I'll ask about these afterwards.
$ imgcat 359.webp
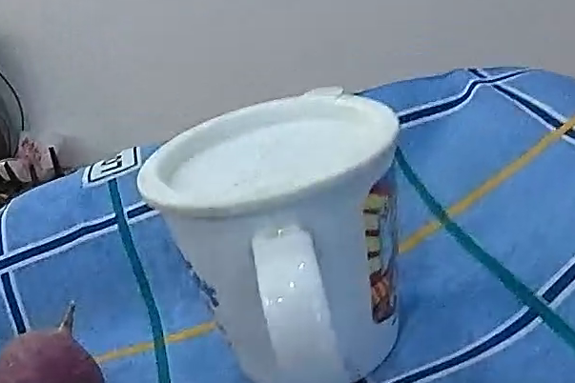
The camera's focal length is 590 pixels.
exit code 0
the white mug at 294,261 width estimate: 79 millimetres
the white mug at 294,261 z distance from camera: 178 millimetres
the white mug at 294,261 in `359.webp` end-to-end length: 124 millimetres
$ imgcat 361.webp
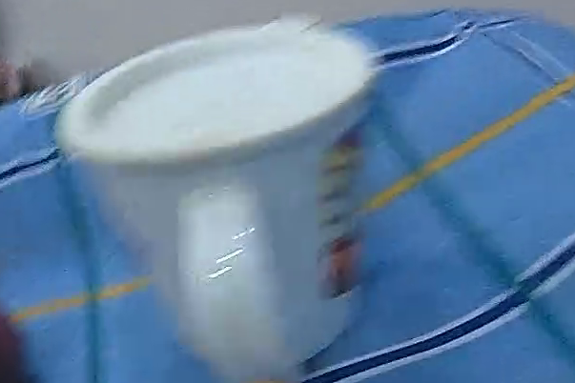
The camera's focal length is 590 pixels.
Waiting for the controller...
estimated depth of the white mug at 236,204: 148 millimetres
